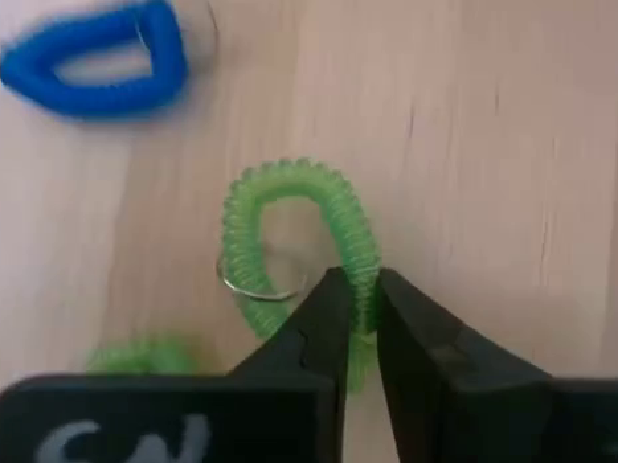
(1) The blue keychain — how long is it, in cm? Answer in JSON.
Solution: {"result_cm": 5.2}
